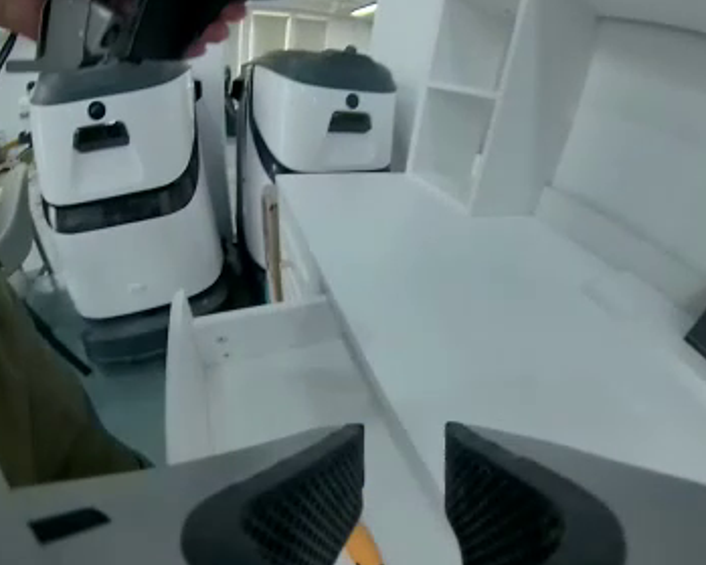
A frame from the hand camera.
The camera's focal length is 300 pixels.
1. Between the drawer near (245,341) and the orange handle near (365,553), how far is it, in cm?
Between the orange handle near (365,553) and the drawer near (245,341), the distance is 29.8 centimeters.
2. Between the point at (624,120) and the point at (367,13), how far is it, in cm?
Between the point at (367,13) and the point at (624,120), the distance is 582.5 centimeters.
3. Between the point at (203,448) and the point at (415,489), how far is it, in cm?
Between the point at (415,489) and the point at (203,448), the distance is 23.6 centimeters.
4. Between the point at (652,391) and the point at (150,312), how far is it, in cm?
Between the point at (150,312) and the point at (652,391), the distance is 134.8 centimeters.
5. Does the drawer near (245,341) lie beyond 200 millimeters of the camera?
yep
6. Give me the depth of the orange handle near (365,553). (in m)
The depth of the orange handle near (365,553) is 0.240 meters.
